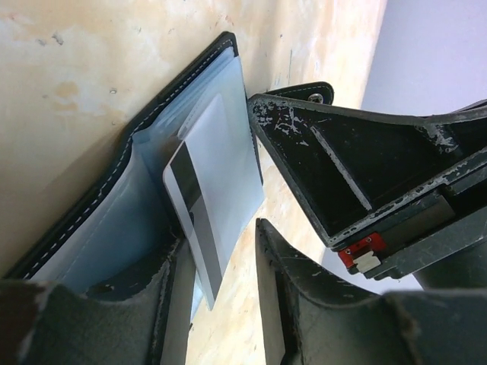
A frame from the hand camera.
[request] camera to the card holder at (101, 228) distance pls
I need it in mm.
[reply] approx. 104 mm
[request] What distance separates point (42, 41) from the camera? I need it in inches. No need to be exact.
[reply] approx. 3 in
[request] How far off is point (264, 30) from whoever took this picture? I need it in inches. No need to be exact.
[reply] approx. 7 in
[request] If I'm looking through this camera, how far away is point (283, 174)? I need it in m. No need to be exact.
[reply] approx. 0.16 m
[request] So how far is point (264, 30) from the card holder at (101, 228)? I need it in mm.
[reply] approx. 141 mm
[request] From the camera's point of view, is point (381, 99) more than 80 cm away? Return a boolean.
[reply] false
